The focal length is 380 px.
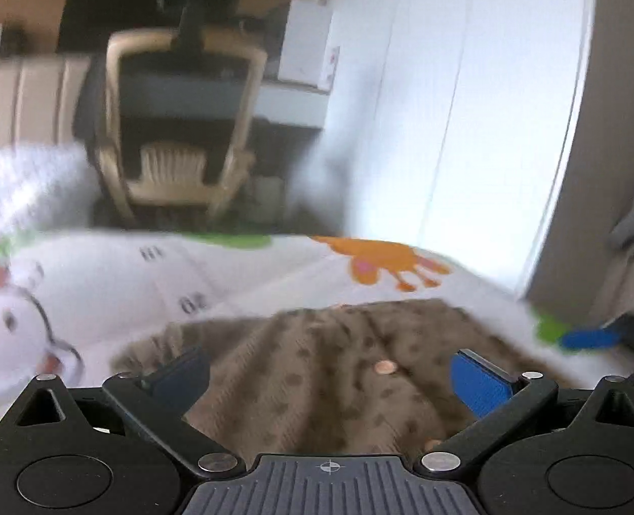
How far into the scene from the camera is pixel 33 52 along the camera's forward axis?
125.1 centimetres

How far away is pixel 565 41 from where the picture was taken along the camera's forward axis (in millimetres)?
583

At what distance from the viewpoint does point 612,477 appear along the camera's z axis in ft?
0.141

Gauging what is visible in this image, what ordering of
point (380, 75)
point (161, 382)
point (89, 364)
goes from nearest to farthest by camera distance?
point (161, 382) → point (89, 364) → point (380, 75)

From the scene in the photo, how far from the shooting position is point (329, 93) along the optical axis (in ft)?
4.880

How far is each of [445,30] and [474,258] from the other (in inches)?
25.74

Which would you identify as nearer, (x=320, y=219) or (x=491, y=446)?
(x=491, y=446)

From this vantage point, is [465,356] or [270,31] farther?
[270,31]

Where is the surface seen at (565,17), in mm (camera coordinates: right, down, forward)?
(526, -516, 563)

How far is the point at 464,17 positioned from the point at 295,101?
2.524 ft

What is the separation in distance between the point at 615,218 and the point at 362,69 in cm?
100.8

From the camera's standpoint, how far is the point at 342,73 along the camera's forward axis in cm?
140.0

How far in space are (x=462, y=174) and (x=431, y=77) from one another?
12.44 inches

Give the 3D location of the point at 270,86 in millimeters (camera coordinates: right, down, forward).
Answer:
(-180, -653, 1347)

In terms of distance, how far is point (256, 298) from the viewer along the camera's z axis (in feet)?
1.285

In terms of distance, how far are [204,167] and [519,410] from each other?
3.733ft

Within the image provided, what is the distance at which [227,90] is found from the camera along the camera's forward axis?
1028 mm

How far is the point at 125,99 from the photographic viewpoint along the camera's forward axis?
94.3 cm

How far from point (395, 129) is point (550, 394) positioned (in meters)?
1.173

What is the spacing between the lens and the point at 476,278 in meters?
0.535

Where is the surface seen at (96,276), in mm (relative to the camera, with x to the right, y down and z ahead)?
(-229, 19, 347)

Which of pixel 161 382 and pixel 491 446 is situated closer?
pixel 491 446

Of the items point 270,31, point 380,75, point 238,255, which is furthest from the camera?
point 270,31
